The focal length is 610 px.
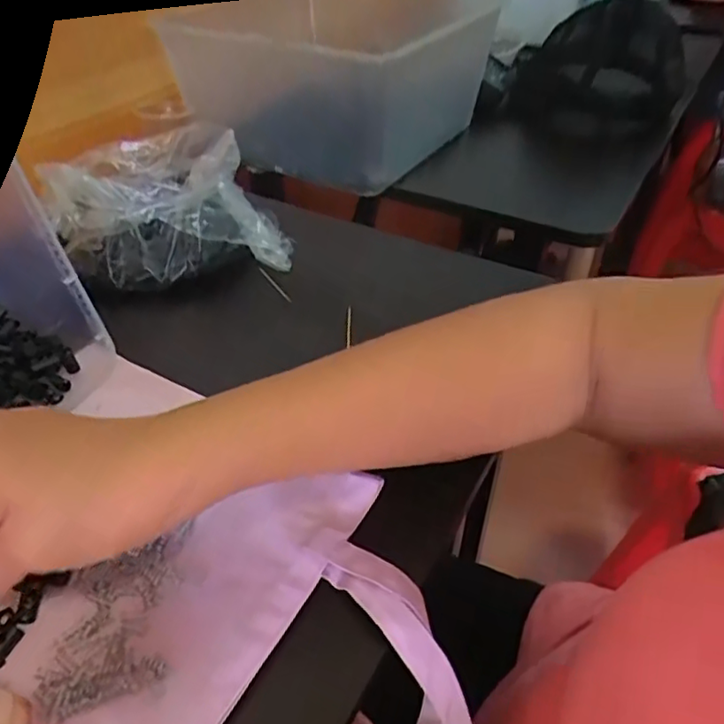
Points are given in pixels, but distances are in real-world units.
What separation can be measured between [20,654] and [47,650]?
12mm

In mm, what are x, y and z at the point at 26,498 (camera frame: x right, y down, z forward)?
(-124, 51, 225)

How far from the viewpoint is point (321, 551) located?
1.017ft

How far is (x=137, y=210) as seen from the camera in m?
0.464

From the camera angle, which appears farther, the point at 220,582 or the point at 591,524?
the point at 591,524

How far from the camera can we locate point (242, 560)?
315 millimetres

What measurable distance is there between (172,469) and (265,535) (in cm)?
7.8

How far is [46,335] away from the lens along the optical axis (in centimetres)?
42.1

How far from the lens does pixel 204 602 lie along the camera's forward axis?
299 mm

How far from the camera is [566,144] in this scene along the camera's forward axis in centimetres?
75.5

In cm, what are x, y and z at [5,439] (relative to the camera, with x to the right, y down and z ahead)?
(-13.6, 3.0, 23.2)

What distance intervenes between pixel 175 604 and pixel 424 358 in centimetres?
17.2

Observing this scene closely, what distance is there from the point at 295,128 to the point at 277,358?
0.248m

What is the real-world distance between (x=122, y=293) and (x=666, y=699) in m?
0.444

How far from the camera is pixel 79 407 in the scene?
0.397 m

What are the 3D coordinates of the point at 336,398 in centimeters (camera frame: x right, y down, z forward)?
(-1.2, 1.8, 30.0)

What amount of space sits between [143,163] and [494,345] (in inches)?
14.83

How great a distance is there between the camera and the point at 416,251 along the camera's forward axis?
21.83 inches

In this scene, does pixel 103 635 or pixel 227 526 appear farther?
pixel 227 526

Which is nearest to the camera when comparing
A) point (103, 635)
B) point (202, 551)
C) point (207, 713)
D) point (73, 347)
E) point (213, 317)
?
point (207, 713)

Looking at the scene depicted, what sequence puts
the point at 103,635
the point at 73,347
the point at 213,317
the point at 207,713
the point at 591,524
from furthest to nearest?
the point at 591,524
the point at 213,317
the point at 73,347
the point at 103,635
the point at 207,713

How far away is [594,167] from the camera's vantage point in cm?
81.7
